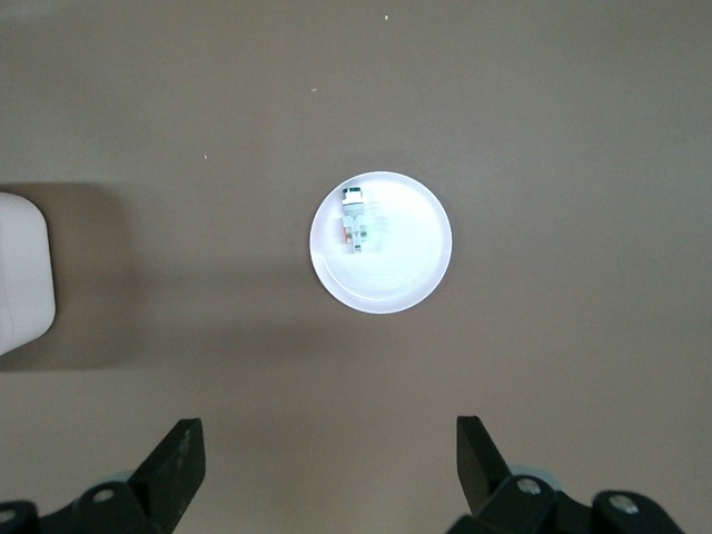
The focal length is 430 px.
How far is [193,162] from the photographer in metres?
0.569

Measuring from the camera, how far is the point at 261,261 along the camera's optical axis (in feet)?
1.915

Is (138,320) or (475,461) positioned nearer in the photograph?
(475,461)

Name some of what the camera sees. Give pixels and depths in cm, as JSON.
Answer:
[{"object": "pink plate", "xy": [381, 244], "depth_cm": 57.7}]

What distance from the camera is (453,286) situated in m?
0.585

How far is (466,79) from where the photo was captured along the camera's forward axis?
55.4 centimetres

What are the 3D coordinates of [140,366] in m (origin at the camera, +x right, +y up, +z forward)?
(-0.306, -0.137, 0.601)

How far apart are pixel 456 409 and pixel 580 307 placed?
0.221 metres

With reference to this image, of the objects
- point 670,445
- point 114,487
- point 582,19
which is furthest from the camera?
point 670,445

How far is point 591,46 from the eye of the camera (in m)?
0.548

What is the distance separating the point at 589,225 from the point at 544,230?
0.060m

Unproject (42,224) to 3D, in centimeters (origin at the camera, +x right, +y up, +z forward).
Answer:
(-41.8, 5.9, 56.4)

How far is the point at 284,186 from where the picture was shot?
573 mm

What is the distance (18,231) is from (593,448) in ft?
2.644

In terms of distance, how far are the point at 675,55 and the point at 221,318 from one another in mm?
689

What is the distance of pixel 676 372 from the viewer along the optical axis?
0.594 m

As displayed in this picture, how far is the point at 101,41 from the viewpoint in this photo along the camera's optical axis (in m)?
0.553

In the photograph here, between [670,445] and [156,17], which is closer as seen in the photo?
[156,17]
